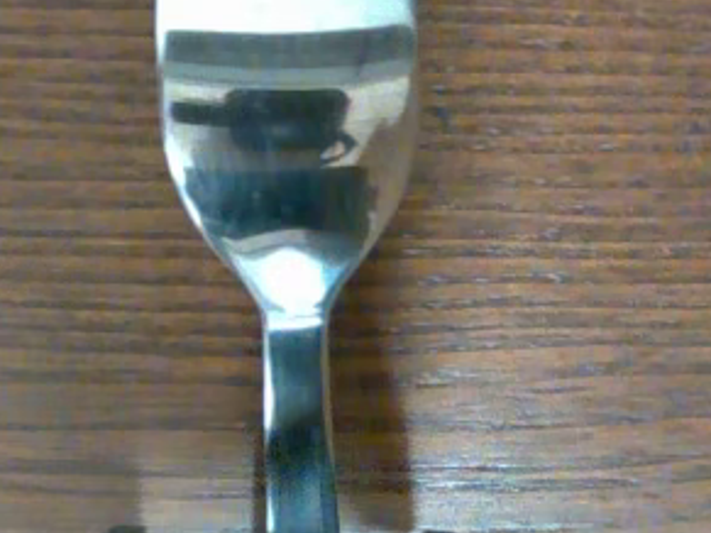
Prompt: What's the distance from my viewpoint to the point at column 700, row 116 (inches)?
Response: 4.2 inches

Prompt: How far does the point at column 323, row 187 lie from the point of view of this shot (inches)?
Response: 3.2 inches

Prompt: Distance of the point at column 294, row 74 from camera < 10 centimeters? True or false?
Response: true

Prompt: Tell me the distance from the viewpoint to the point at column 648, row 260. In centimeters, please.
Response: 10.7 centimeters

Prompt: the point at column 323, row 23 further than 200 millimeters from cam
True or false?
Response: false

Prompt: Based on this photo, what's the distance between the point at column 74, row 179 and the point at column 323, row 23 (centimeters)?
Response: 3.7 centimeters

